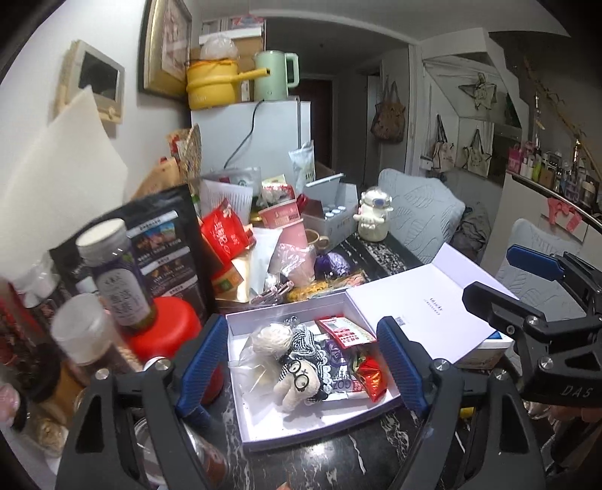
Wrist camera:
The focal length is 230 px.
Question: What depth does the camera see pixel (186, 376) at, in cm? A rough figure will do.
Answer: 7 cm.

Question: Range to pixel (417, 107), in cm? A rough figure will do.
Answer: 147 cm.

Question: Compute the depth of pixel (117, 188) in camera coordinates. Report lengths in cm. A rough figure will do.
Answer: 36 cm.

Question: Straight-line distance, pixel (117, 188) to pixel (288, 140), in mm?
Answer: 731 mm.

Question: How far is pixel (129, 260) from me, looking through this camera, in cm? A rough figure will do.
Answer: 18 cm.

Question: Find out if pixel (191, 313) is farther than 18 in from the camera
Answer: No.

